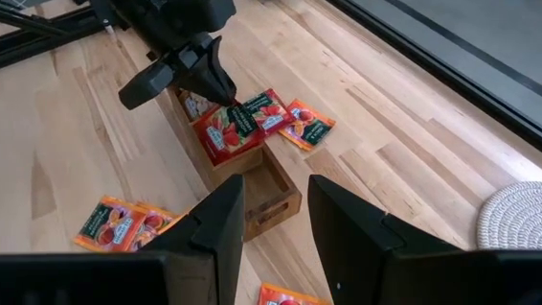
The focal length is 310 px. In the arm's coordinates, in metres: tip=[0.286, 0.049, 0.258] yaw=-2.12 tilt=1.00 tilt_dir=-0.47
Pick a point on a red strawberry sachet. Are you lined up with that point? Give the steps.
Red strawberry sachet: at (266, 107)
Where the gripper would land, going straight down: (291, 303)
Offset right in the picture ~ -0.019 m
Offset up in the picture ~ 0.265 m
Picture right, in the arm's axes = (cos(yaw), sin(yaw)) = (cos(-2.12), sin(-2.12)) = (-0.522, -0.853)
Picture up, in the arm's axes = (-sin(yaw), cos(yaw)) = (0.853, -0.522)
Move = offset right * picture right + offset up * picture up = -0.019 * (-0.522, -0.853) + 0.265 * (0.853, -0.522) = (0.236, -0.122) m
New position = tip + move = (0.286, 0.049) + (0.236, -0.122) = (0.522, -0.073) m
Length of the move = sqrt(0.236**2 + (-0.122)**2) = 0.266 m
Lined up (within 0.02 m)? 0.266 >= 0.02, so no
